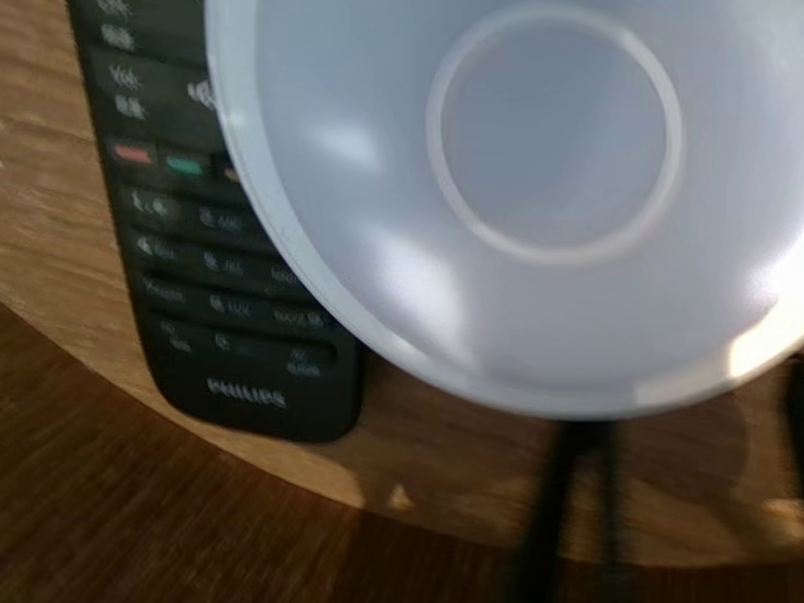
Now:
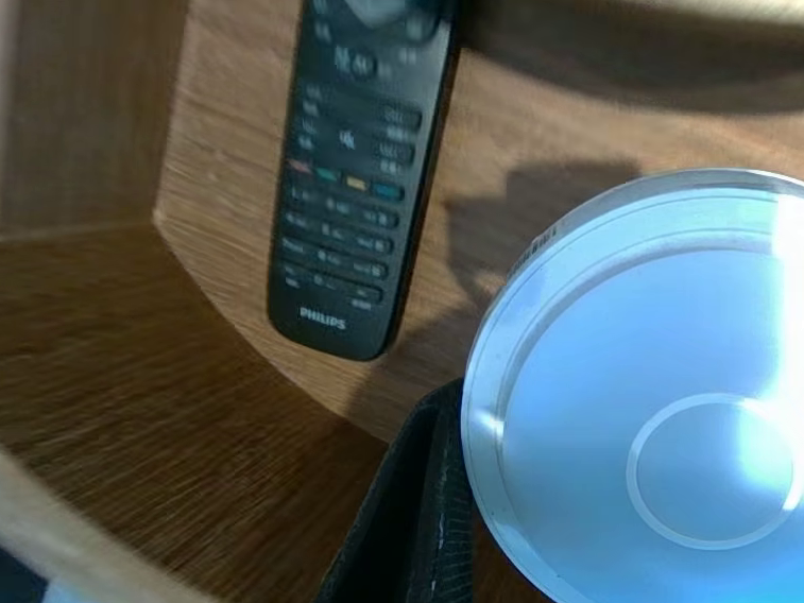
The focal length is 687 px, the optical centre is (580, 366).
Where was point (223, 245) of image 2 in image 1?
[60, 272]
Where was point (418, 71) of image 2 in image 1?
out of view
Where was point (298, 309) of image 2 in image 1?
[204, 382]
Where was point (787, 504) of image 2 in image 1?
moved
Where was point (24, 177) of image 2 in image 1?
out of view
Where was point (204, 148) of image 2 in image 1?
out of view
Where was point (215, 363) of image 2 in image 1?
[93, 472]
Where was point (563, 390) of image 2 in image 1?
moved
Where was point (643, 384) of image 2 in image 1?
moved
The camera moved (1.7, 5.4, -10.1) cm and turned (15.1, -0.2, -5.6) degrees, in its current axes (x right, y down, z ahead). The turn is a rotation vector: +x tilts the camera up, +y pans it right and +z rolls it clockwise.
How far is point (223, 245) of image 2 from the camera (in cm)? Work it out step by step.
Match in image 1: (60, 272)
Lens distortion: too large to triangulate
Estimated depth ≈ 25.7 cm
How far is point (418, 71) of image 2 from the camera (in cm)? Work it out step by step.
Match in image 1: out of view, so can't triangulate
Estimated depth ≈ 21.6 cm
